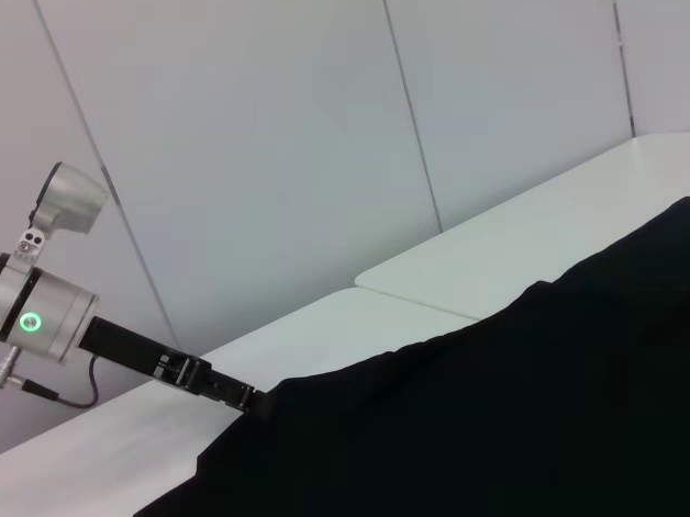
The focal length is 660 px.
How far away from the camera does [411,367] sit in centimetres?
55.5

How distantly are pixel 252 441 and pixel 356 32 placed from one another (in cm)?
53.3

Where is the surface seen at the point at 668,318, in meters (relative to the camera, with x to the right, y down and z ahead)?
(0.251, 0.047, 0.518)

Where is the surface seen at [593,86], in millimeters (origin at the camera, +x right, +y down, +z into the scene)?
(379, -263, 1019)

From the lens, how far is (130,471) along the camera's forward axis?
55.0 centimetres

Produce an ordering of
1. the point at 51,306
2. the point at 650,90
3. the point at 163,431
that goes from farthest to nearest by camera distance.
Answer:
the point at 650,90
the point at 163,431
the point at 51,306

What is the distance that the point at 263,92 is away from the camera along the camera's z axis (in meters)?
0.791

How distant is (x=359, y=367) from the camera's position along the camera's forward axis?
0.591 m

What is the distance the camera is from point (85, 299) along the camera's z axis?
0.467m

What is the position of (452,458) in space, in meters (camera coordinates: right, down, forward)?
(0.069, 0.129, 0.429)

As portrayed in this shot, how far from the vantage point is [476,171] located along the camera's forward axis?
0.954 meters

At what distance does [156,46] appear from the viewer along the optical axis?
0.730m

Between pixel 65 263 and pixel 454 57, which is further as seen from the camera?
pixel 454 57

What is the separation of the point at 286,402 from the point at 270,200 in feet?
1.083

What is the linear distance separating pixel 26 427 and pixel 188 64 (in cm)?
43.3

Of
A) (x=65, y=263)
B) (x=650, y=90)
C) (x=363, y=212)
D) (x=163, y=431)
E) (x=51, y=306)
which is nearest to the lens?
(x=51, y=306)

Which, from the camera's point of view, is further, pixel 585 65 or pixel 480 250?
pixel 585 65

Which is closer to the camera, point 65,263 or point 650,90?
point 65,263

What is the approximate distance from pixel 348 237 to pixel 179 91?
0.279m

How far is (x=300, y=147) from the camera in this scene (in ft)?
2.707

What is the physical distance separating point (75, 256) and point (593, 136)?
30.31 inches

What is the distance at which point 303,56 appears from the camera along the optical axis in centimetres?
80.4

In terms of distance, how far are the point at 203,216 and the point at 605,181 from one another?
0.539 meters
